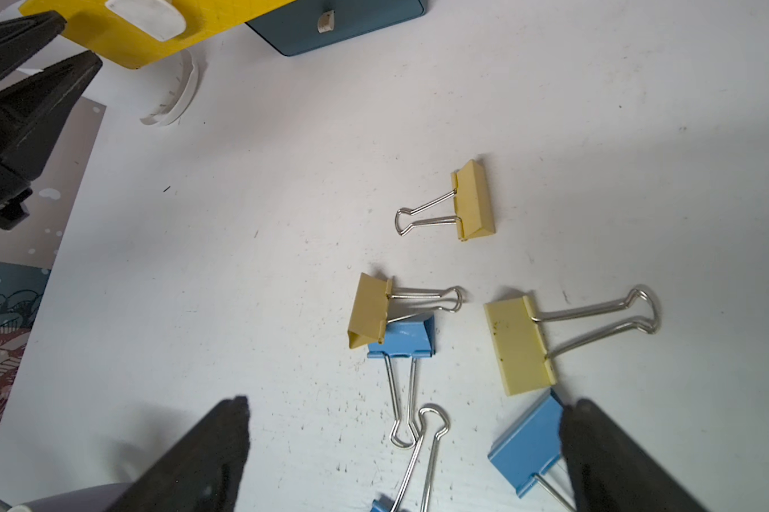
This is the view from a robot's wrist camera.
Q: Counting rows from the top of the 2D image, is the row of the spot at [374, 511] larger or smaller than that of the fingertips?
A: larger
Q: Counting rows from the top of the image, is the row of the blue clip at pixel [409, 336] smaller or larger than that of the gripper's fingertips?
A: smaller
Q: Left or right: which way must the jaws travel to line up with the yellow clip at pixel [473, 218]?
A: right
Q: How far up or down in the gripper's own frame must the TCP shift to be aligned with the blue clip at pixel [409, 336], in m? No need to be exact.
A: 0.11 down
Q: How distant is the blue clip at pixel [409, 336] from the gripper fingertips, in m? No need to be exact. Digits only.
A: 0.18
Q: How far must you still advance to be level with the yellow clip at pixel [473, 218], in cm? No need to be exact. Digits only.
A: 18
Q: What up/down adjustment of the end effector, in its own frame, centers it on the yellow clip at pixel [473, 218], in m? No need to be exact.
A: 0.05 down
